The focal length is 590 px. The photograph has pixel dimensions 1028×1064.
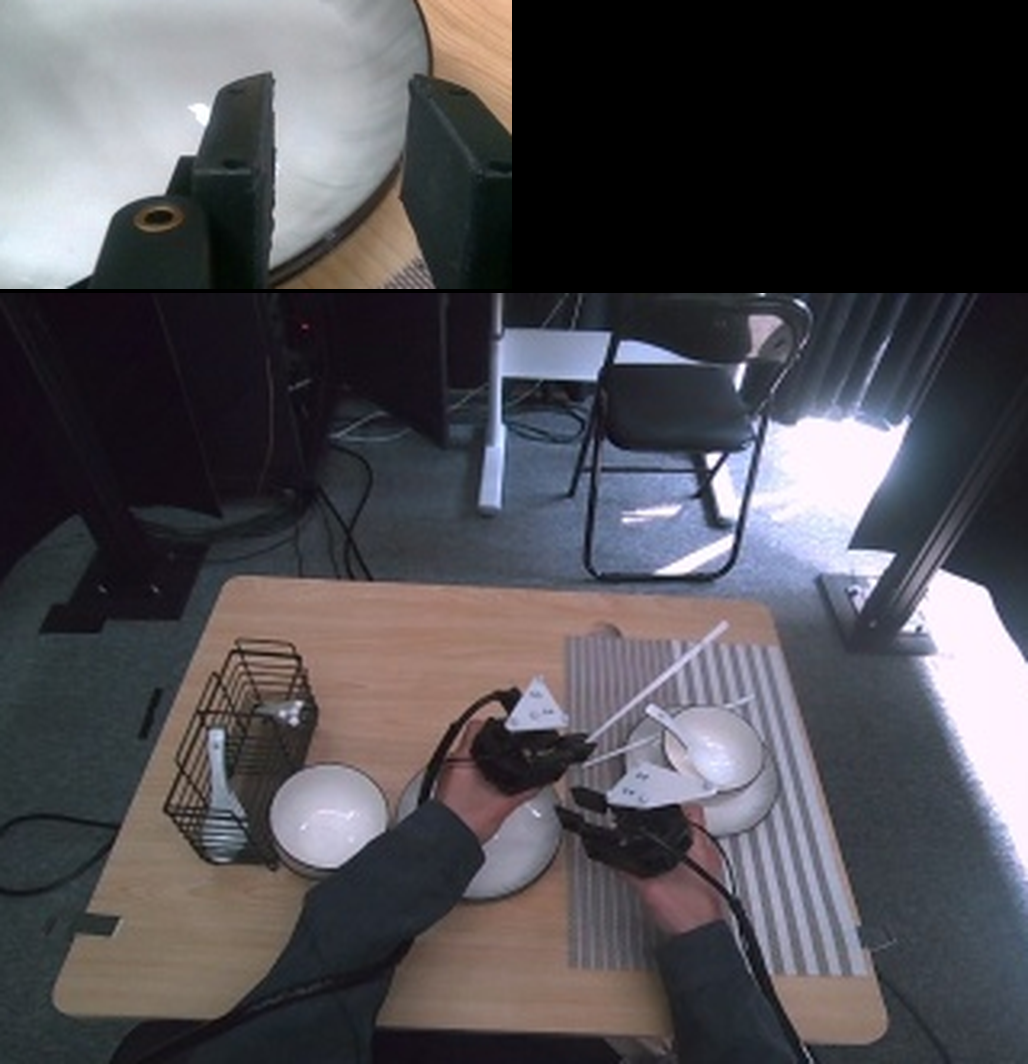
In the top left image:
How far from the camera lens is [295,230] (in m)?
0.155

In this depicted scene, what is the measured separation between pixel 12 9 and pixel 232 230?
18.0 cm

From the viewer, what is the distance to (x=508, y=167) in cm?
7.3

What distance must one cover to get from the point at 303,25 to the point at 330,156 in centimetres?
6.0

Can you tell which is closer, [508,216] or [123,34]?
[508,216]

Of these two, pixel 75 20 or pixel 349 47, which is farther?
pixel 75 20

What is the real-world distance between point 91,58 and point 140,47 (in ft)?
0.058

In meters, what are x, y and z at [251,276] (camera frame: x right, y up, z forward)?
(0.000, -0.017, 0.079)

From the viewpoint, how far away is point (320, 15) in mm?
211

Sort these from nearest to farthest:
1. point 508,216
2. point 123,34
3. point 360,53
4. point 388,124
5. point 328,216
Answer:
point 508,216 < point 328,216 < point 388,124 < point 360,53 < point 123,34

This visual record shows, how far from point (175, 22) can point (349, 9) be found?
6.6cm

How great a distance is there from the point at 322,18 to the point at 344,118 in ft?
0.150

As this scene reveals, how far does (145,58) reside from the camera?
8.38 inches

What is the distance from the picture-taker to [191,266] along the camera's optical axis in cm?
6.4

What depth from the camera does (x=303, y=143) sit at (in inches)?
7.23

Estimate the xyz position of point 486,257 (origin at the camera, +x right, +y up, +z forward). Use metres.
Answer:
(0.029, -0.014, 0.075)

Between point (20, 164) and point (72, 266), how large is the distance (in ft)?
0.134

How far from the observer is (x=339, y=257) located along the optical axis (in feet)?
0.575

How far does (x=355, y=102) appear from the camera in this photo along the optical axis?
0.185 m

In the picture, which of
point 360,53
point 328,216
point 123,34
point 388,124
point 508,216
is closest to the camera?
point 508,216

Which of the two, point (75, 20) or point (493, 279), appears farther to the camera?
point (75, 20)

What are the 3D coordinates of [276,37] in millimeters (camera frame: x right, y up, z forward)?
(8, 39, 213)

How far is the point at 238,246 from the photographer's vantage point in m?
0.077
